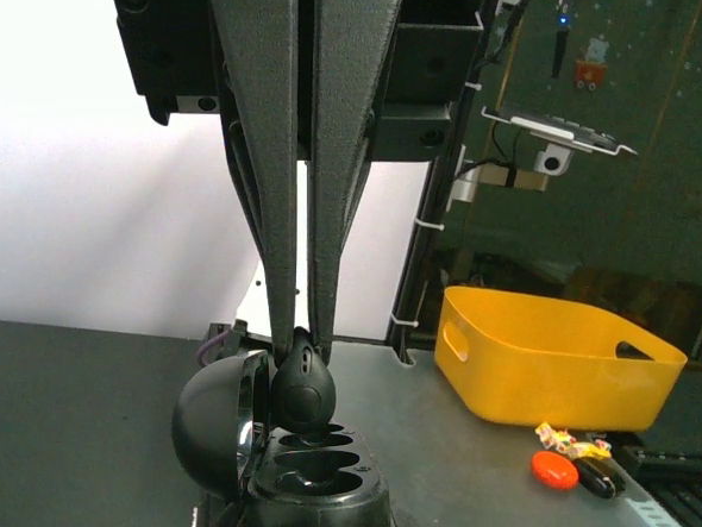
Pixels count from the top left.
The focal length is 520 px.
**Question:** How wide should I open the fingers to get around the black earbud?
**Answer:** 15 mm

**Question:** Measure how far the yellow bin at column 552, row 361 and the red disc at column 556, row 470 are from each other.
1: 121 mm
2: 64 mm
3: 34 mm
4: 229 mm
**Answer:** 1: 121 mm

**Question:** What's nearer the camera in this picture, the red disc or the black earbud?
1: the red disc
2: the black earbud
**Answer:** 2: the black earbud

